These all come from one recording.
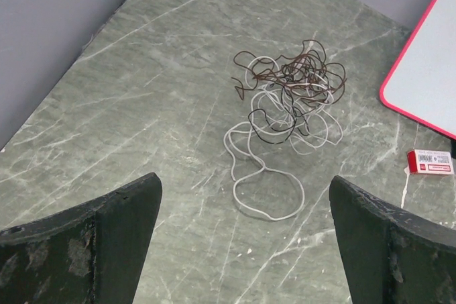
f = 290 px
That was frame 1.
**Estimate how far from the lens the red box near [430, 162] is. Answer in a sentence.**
The depth is 44.8 cm.

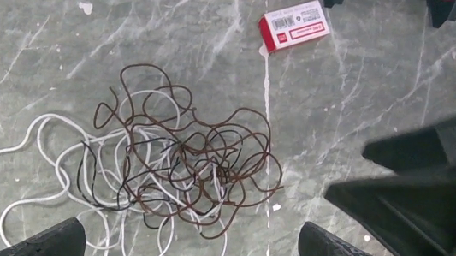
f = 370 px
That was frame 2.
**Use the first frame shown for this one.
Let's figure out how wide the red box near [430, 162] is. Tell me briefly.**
Probably around 3.8 cm.

